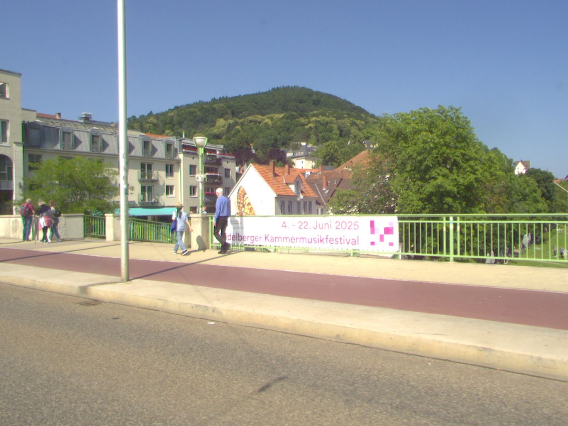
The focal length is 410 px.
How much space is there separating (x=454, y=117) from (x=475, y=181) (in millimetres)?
5107

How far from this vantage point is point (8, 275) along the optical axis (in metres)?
9.31

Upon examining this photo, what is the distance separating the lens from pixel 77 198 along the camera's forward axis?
38.1 metres

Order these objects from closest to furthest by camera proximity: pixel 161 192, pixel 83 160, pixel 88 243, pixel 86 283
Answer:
pixel 86 283 < pixel 88 243 < pixel 83 160 < pixel 161 192

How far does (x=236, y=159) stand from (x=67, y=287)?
187ft

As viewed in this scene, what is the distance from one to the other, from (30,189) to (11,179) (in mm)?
2216

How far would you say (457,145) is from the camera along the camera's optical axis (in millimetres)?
28169

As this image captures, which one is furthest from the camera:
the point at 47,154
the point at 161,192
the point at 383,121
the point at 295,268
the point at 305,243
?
the point at 161,192

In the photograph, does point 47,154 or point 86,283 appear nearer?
point 86,283

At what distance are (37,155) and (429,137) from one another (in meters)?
39.5

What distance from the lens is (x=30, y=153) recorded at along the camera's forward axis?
4330 centimetres

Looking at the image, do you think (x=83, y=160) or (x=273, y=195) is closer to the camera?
(x=83, y=160)

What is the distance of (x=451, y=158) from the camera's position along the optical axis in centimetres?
2776

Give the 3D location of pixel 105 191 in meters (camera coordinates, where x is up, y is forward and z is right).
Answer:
(2.02, 39.96, -17.11)

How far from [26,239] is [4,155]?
92.2 ft

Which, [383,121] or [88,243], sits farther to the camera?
[383,121]

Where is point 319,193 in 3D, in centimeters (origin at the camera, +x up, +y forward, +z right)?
(312, 6698, 595)

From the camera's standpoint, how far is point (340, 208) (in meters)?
33.6

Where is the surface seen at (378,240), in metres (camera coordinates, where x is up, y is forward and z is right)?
(-0.64, 9.99, 2.33)

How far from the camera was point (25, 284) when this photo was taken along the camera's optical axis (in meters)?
8.84

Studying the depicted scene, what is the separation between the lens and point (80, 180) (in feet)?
127

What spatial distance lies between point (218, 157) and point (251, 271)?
53476 millimetres

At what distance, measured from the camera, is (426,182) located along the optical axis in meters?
28.5
